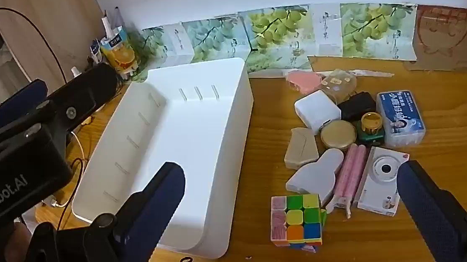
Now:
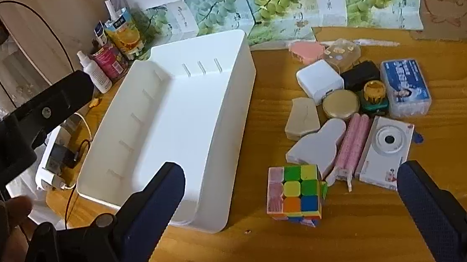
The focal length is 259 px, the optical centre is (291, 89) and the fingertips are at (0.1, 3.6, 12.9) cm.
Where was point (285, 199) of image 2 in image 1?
[288, 227]
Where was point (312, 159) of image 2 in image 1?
[313, 189]
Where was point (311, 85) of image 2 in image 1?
[309, 115]
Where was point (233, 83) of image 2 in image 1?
[235, 111]
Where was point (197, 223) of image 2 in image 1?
[201, 249]
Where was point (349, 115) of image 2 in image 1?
[346, 145]
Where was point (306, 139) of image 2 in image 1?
[305, 168]
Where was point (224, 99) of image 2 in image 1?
[226, 126]
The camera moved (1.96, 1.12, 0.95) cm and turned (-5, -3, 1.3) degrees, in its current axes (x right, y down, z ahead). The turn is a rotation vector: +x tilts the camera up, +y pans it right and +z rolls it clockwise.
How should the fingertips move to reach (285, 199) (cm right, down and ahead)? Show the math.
Match in image 1: (288, 227)
Lens distortion: noticeable, but triangulation still works here
Without the rotation = (288, 227) rotated by (5, 3, -1.3) degrees = (304, 199)
Shift in x = 304 - 285 = 19 px
Pixels from centre = 304 - 291 = 13 px
Depth = (focal length * move right - pixels from centre * move ahead) / shift = (259 * 1.96 - 13 * 0.95) / 19 = (507.64 - 12.35) / 19 = 495.29 / 19 = 26.1 cm
Right of the camera ~ -0.7 cm
Down from the camera ~ 11.9 cm
From the fingertips = (right, down, depth) - fingertips = (-0.7, 11.9, 26.1) - (0.1, 3.6, 12.9) = (-0.8, 8.3, 13.2) cm
If I closed now, would that point be between the fingertips? no
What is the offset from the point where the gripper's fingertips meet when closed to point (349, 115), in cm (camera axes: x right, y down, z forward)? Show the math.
Match in image 1: (346, 145)
Lens distortion: too large to triangulate
Depth by eye ~ 35.0 cm
Right of the camera = (x - centre x) * depth / focal length = (349 - 291) * 35.0 / 259 = 7.8 cm
Down from the camera = (y - centre y) * depth / focal length = (115 - 89) * 35.0 / 259 = 3.5 cm
From the fingertips = (right, down, depth) - fingertips = (7.8, 3.5, 35.0) - (0.1, 3.6, 12.9) = (7.7, -0.1, 22.1) cm
If I closed now, would that point be between the fingertips? no
